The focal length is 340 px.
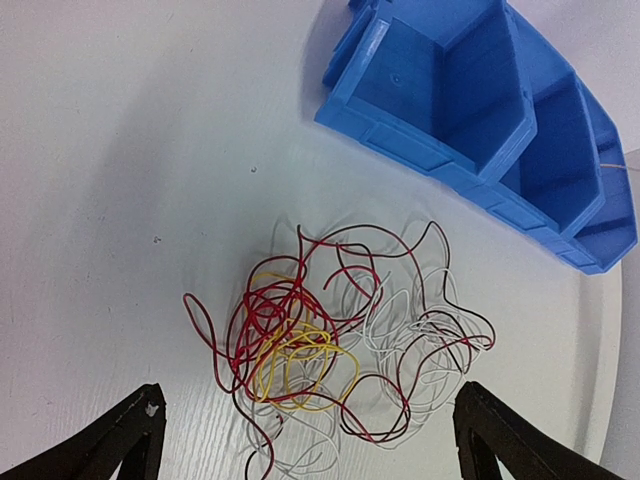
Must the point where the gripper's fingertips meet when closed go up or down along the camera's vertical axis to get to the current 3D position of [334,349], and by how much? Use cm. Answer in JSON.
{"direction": "down", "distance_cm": 2.9}

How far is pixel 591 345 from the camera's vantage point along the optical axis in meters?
0.411

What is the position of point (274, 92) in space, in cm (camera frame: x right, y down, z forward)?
(-3.1, -12.0, 27.2)

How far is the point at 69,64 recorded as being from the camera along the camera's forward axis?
20.7 cm

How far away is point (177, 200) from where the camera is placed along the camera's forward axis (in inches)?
8.87

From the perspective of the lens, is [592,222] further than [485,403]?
Yes

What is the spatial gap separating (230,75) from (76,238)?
0.177m

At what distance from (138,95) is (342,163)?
17.7cm

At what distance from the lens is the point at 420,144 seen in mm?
250

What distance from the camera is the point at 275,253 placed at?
24.5 cm

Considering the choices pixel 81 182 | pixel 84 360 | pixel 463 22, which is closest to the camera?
pixel 84 360

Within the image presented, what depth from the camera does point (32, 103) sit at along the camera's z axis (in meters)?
0.191

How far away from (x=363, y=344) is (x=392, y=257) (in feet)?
0.247

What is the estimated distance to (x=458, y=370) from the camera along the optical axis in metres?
0.288

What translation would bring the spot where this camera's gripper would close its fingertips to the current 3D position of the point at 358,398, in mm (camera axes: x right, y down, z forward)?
(38, 77, 153)

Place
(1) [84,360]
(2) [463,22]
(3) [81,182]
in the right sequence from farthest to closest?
(2) [463,22] > (3) [81,182] > (1) [84,360]

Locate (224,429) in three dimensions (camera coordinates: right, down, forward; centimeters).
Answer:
(-5.9, 13.5, 20.4)

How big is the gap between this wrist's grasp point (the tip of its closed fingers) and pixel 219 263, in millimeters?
152

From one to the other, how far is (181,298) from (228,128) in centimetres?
13.2

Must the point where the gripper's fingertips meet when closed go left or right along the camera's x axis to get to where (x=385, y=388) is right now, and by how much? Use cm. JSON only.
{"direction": "right", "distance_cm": 6.2}

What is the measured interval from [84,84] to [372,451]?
0.377 m

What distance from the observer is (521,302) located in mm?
343

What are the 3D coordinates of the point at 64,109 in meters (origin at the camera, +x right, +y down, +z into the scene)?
(-0.188, -0.095, 0.201)

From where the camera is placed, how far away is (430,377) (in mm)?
275

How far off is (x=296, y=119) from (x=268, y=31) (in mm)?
102

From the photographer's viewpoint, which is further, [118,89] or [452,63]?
[452,63]

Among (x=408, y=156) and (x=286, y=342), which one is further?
(x=408, y=156)
